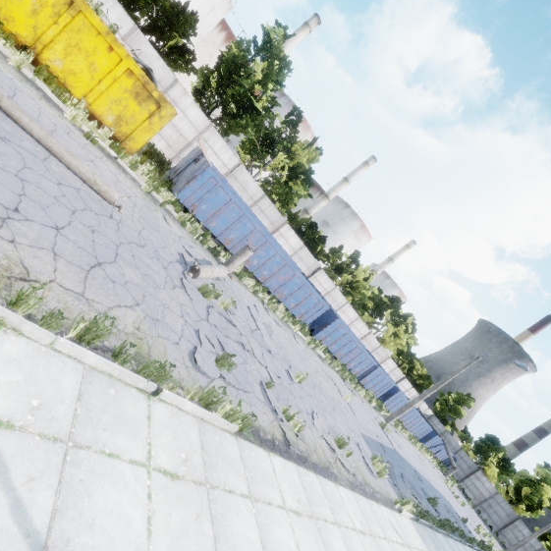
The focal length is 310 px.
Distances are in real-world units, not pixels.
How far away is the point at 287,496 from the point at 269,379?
3.45 meters

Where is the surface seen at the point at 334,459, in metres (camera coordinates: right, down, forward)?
(1.66, 5.23, 9.17)

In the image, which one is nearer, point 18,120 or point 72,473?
point 72,473

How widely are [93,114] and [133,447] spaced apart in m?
11.7

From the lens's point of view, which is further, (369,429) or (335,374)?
(335,374)

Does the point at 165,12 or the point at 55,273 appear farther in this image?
the point at 165,12

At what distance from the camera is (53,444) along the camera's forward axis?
285cm

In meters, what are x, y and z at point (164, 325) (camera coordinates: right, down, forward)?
(-2.14, 0.96, 5.98)

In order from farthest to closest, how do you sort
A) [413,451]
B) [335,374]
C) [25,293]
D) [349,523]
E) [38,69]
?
[413,451] > [335,374] > [38,69] > [349,523] > [25,293]

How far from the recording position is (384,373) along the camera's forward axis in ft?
87.9

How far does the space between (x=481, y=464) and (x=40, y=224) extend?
6163 centimetres

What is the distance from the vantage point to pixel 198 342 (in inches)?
266

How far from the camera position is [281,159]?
950 inches

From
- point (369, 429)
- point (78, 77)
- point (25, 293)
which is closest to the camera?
point (25, 293)

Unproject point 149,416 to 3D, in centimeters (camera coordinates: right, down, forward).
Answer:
(-166, 185, 410)

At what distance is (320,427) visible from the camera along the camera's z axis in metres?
10.0

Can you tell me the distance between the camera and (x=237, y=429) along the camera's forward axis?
5488 mm

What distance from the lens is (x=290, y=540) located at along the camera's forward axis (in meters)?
4.94

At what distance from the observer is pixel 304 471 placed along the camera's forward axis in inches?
275

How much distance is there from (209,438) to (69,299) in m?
2.93

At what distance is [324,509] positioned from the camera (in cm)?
660

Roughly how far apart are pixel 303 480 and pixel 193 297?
4.84 metres

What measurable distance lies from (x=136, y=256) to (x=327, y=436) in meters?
7.85
